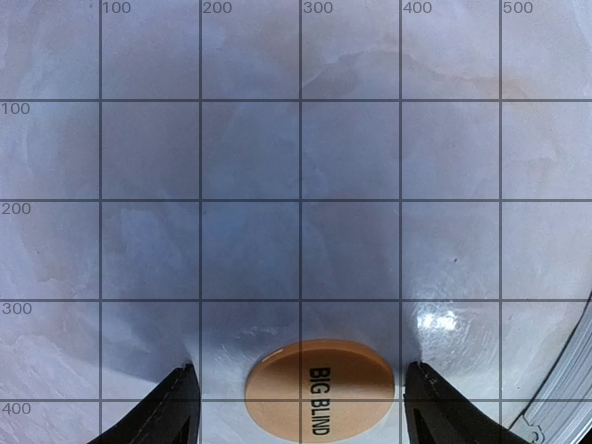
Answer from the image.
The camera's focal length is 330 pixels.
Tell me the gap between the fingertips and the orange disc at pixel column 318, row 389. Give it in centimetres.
0.6 cm
